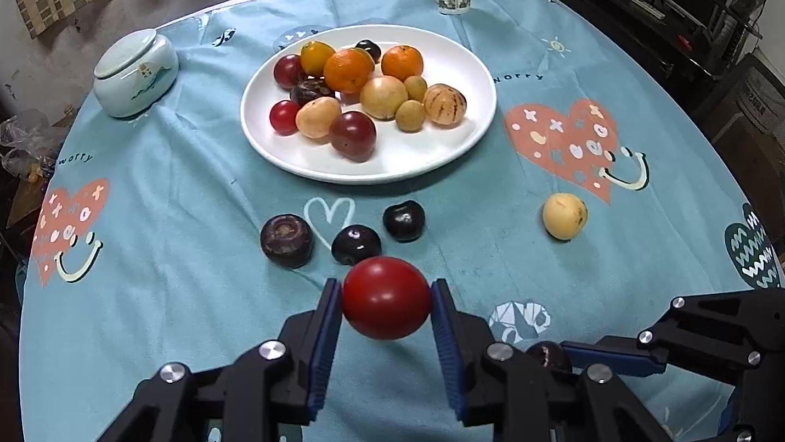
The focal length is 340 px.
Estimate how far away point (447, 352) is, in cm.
8.9
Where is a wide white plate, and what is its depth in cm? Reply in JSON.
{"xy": [401, 154], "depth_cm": 29.6}
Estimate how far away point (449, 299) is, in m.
0.106
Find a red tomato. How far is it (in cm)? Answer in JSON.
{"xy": [385, 295], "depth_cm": 10.9}
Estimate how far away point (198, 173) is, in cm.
29.5
